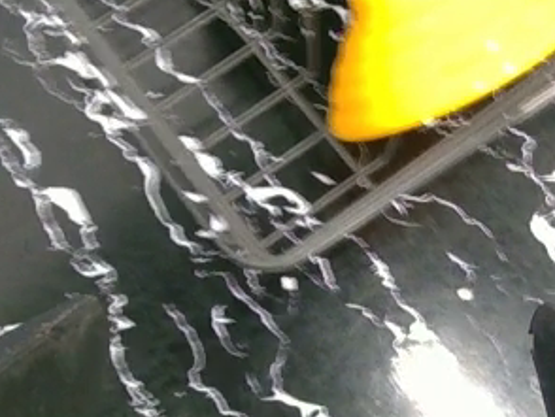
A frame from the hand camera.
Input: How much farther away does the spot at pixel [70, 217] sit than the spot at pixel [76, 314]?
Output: About 25.3 centimetres
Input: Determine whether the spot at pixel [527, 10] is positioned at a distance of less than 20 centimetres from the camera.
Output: No
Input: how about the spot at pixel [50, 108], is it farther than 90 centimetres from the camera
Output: No
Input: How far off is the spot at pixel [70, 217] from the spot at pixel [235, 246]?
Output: About 8.6 centimetres
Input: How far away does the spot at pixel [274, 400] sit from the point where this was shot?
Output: About 35.7 centimetres
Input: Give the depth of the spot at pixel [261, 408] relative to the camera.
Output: About 35.6 centimetres
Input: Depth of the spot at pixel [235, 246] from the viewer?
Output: About 38.0 centimetres
